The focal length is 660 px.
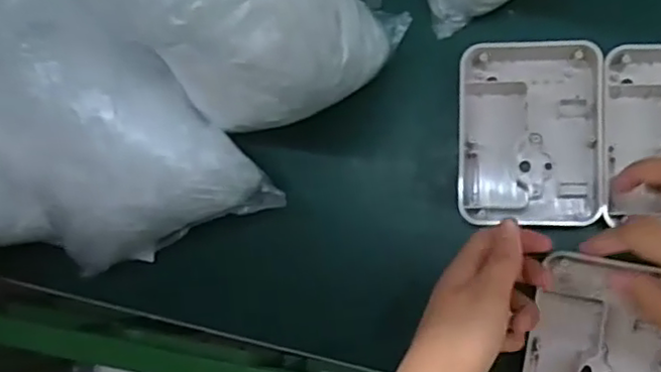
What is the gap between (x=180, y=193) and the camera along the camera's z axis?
0.486m

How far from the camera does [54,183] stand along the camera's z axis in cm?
49.7

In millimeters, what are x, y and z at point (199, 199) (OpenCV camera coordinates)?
(-89, 10, 494)

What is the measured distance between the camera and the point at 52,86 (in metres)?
0.458

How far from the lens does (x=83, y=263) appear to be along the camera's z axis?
53.9 cm

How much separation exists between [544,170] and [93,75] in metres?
0.312

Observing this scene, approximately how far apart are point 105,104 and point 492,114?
26.5 centimetres

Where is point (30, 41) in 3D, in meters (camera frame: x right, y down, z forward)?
(-0.182, -0.090, 0.456)

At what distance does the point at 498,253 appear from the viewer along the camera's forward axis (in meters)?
0.349

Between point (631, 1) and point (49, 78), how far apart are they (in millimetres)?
484

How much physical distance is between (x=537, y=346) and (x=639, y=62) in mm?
221

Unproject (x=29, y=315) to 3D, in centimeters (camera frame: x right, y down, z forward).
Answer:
(-25.2, 11.2, 62.2)

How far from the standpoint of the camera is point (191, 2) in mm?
328

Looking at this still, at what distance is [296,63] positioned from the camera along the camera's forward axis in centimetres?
40.5

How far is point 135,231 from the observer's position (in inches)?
19.93

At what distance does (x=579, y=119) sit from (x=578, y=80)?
0.096ft

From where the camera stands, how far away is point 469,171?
472 mm

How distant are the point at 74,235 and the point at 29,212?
55mm
